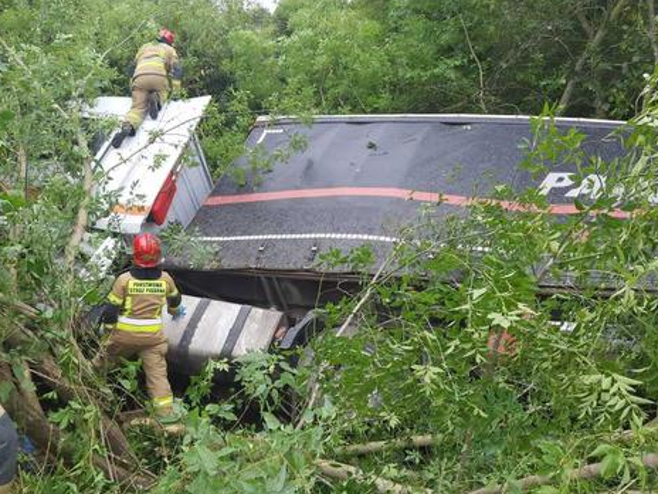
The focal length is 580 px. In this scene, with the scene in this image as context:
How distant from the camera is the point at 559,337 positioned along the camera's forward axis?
177 cm

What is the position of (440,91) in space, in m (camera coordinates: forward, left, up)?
(7.24, -1.34, 1.89)

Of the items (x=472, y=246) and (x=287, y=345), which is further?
(x=287, y=345)

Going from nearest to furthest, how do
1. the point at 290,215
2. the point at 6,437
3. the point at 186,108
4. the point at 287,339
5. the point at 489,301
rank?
the point at 489,301 → the point at 6,437 → the point at 287,339 → the point at 290,215 → the point at 186,108

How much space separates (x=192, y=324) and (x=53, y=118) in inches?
60.6

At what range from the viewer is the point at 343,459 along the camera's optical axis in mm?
2414

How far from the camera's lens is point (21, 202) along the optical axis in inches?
98.2

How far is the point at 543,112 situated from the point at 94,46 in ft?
17.5

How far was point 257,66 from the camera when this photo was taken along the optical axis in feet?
25.1

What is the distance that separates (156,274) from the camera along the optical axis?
11.9ft

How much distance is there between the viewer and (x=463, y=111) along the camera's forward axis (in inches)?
288

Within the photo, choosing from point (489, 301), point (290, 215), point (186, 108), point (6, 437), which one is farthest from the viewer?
point (186, 108)

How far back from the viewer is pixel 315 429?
5.58ft

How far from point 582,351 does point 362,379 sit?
72cm

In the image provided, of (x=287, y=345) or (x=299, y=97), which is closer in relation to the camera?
(x=287, y=345)

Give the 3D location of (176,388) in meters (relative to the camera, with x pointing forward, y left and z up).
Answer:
(4.03, 1.07, -0.99)

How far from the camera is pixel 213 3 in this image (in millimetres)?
8693

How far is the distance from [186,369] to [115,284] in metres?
0.73

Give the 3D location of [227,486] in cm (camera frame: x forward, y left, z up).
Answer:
(135, 24, -56)

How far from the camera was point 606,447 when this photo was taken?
1.36m

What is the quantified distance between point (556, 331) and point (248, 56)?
669cm

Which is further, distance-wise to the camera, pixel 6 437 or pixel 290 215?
pixel 290 215

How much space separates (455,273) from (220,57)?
6.10m
